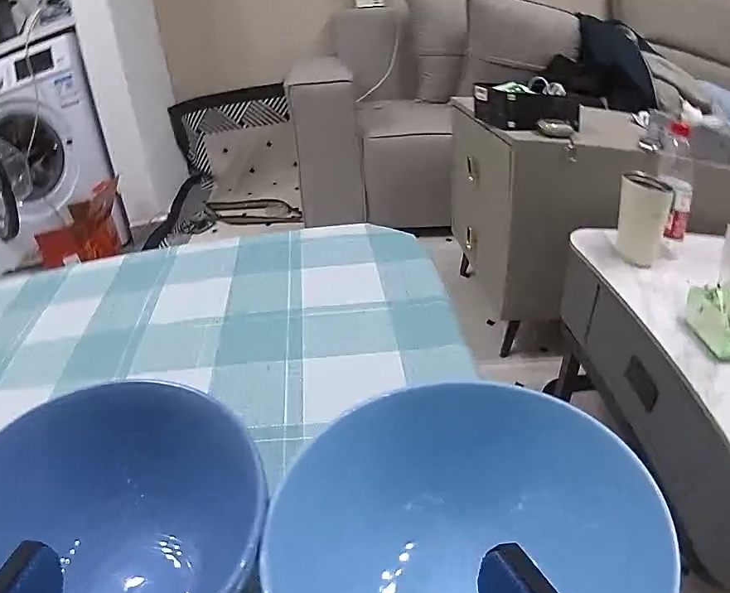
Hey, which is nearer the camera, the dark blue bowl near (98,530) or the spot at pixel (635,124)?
the dark blue bowl near (98,530)
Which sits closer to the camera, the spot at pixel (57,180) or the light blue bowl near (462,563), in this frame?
the light blue bowl near (462,563)
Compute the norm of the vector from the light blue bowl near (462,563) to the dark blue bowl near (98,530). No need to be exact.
about 199 mm
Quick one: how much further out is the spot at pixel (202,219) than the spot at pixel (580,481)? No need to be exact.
about 1628 mm
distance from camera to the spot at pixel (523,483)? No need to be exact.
about 231 mm
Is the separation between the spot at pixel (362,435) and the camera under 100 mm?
no
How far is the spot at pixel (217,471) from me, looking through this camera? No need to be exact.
about 225 mm
